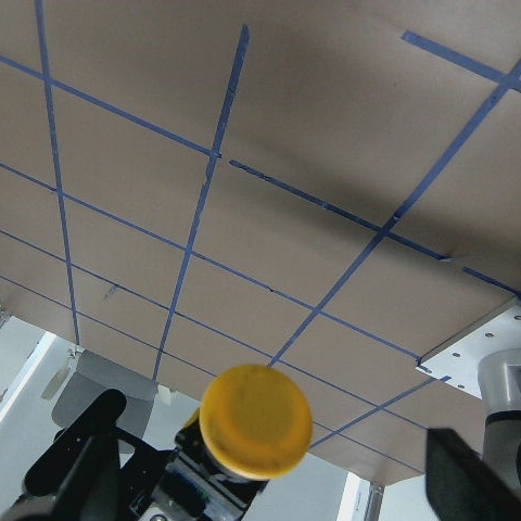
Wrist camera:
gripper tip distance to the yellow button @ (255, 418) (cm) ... 4.8
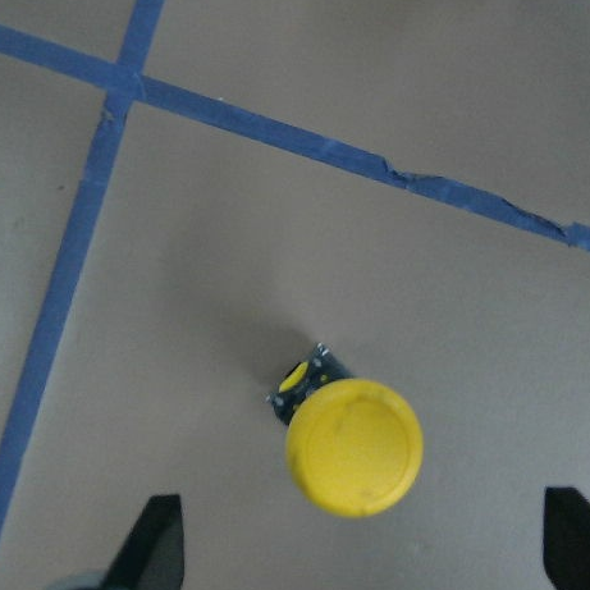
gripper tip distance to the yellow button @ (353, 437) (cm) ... 1.9
